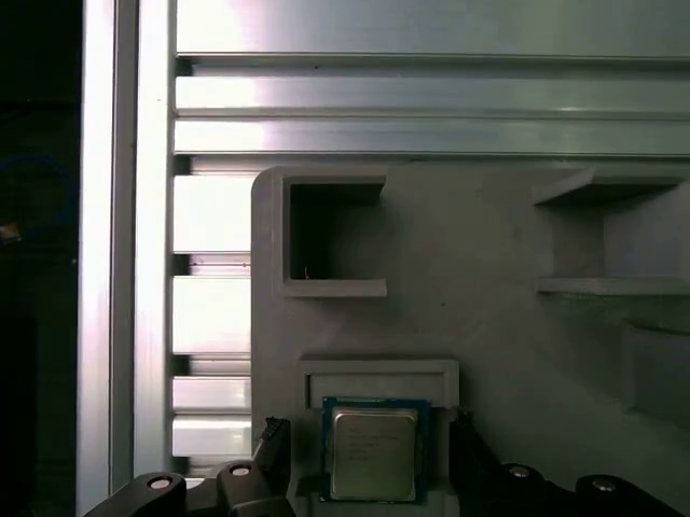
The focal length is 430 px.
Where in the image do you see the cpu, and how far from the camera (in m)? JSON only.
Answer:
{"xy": [373, 452], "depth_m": 0.147}

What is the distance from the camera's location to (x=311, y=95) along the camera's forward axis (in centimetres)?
17.1

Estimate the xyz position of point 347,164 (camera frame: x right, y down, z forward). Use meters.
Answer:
(0.001, -0.040, 0.171)

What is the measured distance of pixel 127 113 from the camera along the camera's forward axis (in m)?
0.172

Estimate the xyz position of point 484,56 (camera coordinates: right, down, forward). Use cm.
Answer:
(5.6, -8.4, 17.1)

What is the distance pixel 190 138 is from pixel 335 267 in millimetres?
79

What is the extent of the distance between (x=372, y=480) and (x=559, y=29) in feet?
0.621

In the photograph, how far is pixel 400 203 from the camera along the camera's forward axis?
0.163 metres

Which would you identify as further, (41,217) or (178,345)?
(41,217)

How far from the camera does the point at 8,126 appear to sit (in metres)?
1.014

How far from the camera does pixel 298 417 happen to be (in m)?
0.158

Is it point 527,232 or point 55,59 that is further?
point 55,59

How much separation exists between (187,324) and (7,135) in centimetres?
117.9

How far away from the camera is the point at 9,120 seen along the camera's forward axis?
1015 millimetres

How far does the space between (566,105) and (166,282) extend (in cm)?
17.6

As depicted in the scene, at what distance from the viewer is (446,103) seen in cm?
17.1

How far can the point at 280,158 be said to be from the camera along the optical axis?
0.560 ft

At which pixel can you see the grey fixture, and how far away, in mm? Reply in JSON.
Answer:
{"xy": [484, 248], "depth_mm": 163}
